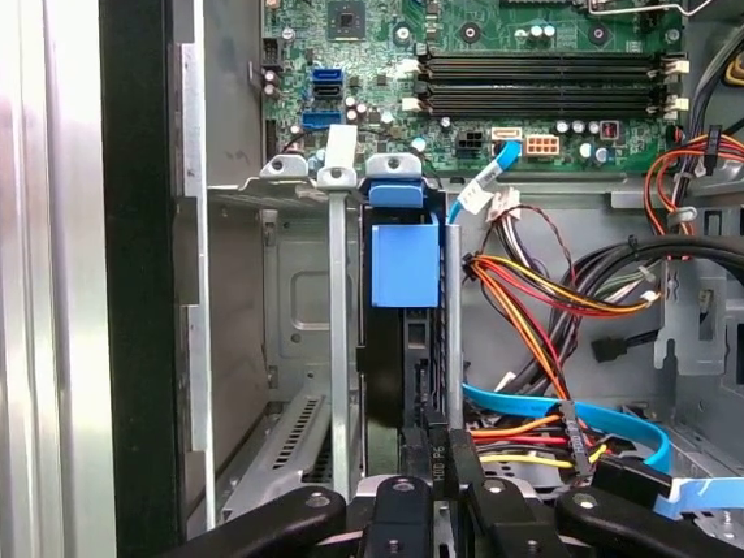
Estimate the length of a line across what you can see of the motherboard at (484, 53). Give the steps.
True size ≈ 23.7 cm
Endpoints: (264, 53), (679, 53)
Apparent size = 679 - 264 = 415 px
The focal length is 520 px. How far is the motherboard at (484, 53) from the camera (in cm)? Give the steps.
Distance = focal length × true size / apparent size = 520 × 23.7 / 415 = 29.7 cm
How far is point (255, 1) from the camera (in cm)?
29.0
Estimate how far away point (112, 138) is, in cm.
14.4
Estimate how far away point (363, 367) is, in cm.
16.8
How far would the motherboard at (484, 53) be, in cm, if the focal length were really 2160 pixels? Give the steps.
Distance = focal length × true size / apparent size = 2160 × 23.7 / 415 = 123.4 cm
